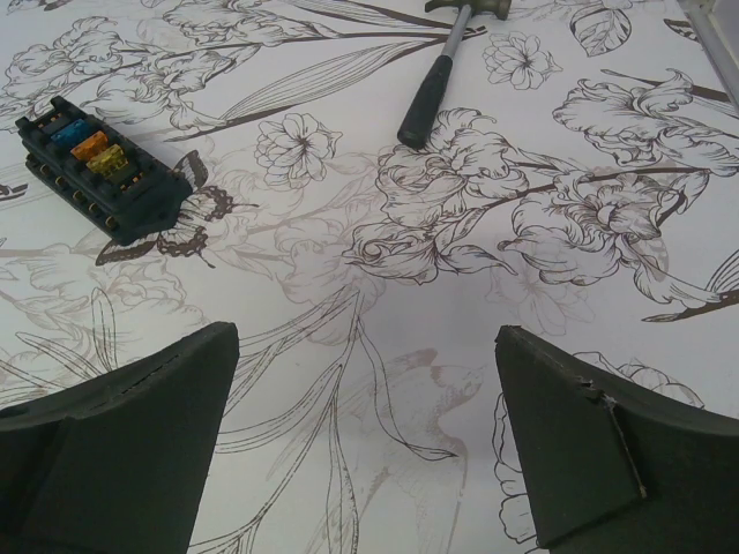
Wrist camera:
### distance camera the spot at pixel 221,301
Around 237 mm

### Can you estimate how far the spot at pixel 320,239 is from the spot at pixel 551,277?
Around 127 mm

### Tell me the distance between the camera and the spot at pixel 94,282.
Around 243 mm

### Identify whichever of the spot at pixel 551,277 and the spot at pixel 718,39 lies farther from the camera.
The spot at pixel 718,39

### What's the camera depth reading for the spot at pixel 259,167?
Around 280 mm

